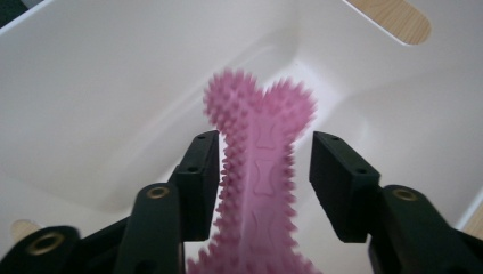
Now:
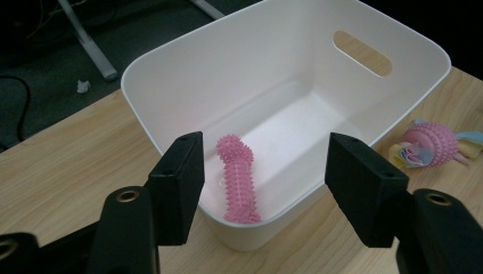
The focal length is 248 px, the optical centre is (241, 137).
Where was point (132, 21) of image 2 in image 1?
out of view
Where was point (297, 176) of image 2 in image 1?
hidden
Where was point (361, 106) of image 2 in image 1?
[368, 83]
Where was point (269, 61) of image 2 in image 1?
[228, 21]
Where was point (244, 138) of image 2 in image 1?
hidden
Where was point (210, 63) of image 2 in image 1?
[116, 51]
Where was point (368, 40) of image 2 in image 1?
out of view
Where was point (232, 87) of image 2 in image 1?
[174, 72]
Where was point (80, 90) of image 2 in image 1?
hidden
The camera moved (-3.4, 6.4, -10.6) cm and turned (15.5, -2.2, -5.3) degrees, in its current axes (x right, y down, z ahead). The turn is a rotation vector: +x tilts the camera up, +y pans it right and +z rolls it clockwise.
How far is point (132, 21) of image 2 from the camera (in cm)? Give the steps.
In image 1: out of view, so can't triangulate
Depth ≈ 159.3 cm
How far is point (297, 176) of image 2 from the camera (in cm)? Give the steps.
In image 1: hidden, so can't triangulate
Depth ≈ 31.4 cm
